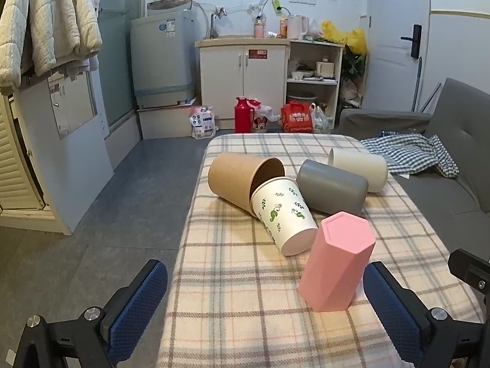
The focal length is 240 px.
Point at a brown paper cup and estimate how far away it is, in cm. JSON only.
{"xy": [243, 179], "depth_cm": 31.4}
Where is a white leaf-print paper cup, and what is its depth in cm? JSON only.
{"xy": [283, 216], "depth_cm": 27.9}
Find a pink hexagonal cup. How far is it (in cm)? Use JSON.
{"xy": [335, 262], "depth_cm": 19.4}
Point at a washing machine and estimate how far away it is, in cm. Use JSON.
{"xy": [163, 60], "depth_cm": 154.7}
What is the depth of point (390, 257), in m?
0.292
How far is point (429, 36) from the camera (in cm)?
100.2
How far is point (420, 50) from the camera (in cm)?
112.3
